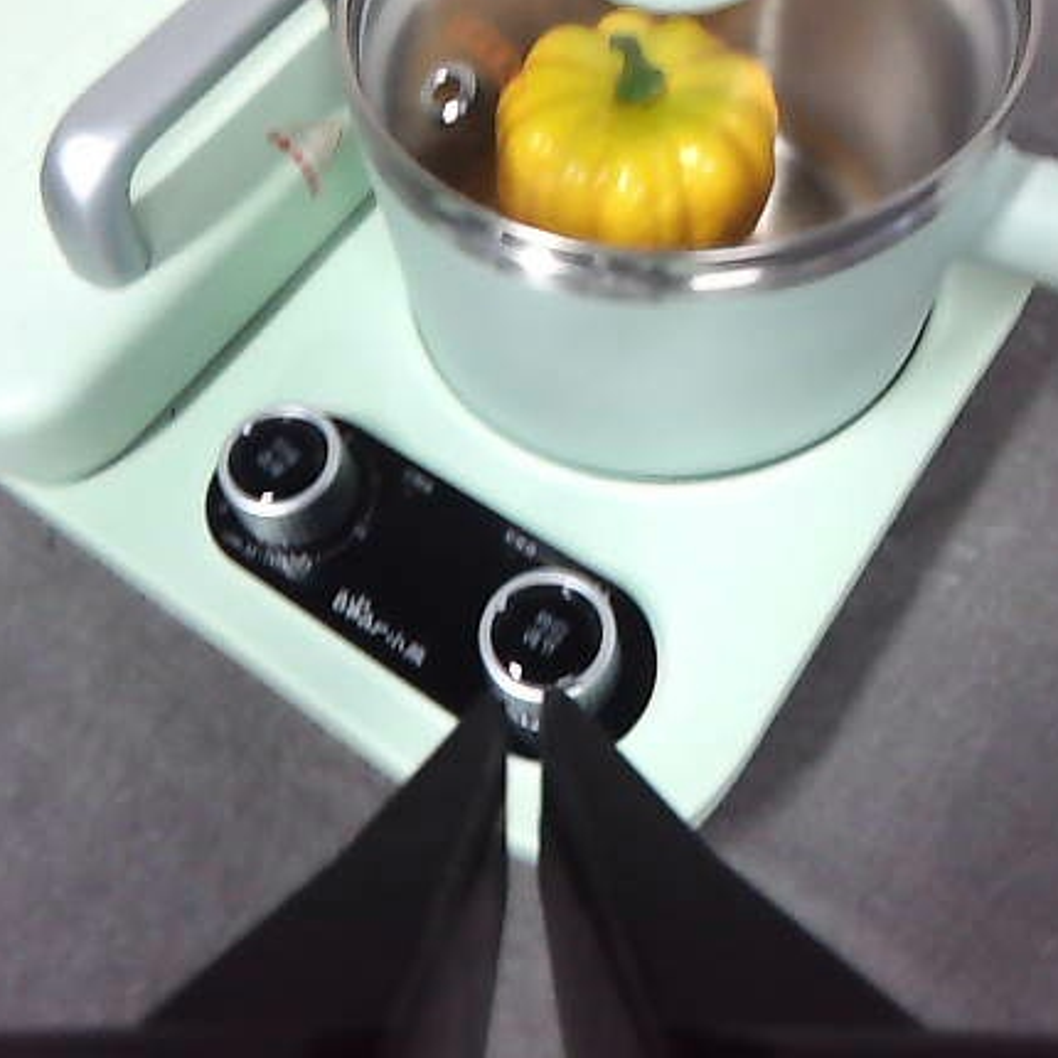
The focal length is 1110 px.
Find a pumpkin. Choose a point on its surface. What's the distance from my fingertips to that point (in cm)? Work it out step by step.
Where the fingertips would meet: at (528, 730), depth ≈ 12.3 cm
Pumpkin: at (640, 124), depth ≈ 29.0 cm
Ahead = object depth - fingertip depth = 29.0 - 12.3 = 16.7 cm
Right of the fingertips ≈ 3.1 cm
Down from the fingertips ≈ -11.8 cm
Distance = sqrt(ahead^2 + right^2 + down^2) = sqrt(16.7^2 + 3.1^2 + (-11.8)^2) = 20.7 cm
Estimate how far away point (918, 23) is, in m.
0.277
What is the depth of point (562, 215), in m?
0.294
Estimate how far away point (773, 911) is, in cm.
7.8
